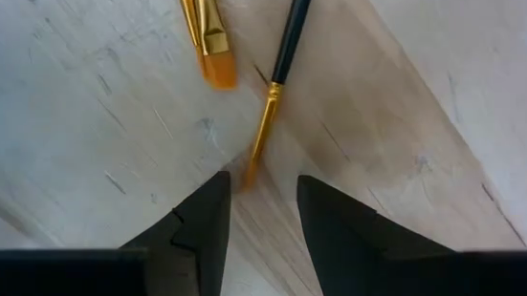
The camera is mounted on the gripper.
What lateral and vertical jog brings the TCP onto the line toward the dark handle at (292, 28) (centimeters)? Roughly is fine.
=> 1 right, then 5 up
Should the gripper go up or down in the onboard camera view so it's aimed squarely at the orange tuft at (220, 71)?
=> up
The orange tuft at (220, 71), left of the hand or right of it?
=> left
